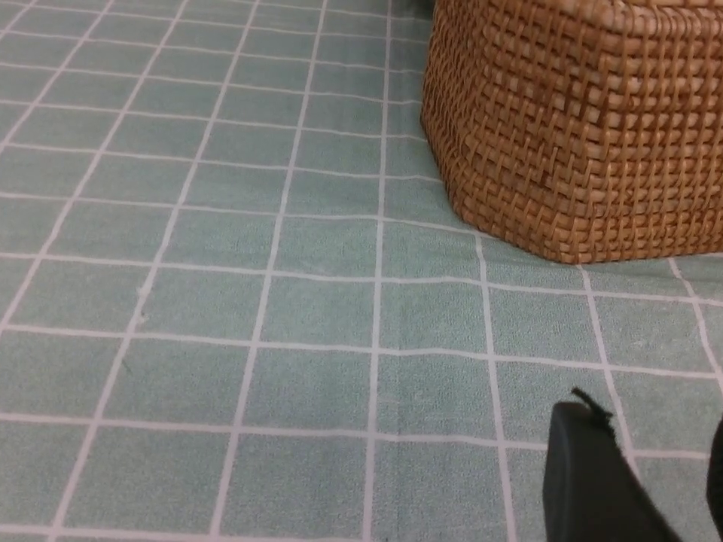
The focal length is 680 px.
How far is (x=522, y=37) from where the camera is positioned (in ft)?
0.890

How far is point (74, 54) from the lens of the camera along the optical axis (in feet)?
1.424

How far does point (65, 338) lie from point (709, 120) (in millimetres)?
271

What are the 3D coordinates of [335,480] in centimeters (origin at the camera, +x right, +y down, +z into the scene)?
(-0.9, 7.1, 23.1)

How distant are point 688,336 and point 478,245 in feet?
0.333

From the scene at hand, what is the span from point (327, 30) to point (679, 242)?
0.289 meters

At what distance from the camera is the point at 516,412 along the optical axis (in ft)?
0.840

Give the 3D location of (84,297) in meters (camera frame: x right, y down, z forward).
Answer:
(-0.113, 0.011, 0.285)

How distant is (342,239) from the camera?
1.059 ft

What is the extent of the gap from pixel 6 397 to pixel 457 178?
0.211 meters

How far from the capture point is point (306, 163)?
14.44 inches

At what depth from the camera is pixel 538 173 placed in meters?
0.295

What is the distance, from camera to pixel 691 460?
245 millimetres

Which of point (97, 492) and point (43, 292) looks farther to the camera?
point (43, 292)

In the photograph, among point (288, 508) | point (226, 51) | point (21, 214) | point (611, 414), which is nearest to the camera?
point (288, 508)

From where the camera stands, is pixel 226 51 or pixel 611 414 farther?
pixel 226 51

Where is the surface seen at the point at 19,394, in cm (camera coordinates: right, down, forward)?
(-12.1, 4.4, 24.9)

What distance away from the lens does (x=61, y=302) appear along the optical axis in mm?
283

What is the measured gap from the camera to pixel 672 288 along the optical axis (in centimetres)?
31.2

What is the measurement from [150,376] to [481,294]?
5.60 inches

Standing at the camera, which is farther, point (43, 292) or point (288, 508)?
point (43, 292)

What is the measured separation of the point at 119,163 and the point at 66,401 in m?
0.148

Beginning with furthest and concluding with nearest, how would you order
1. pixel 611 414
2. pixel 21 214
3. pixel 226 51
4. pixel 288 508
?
pixel 226 51, pixel 21 214, pixel 611 414, pixel 288 508
